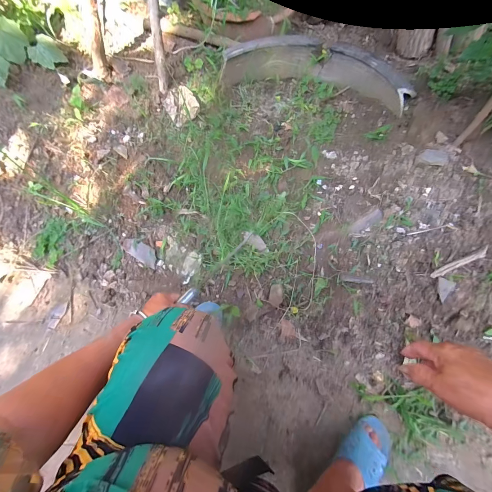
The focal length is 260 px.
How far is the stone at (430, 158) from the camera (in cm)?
64.3
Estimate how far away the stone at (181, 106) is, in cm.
81.8
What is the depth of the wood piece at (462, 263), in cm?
58.7
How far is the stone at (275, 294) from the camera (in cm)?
65.1
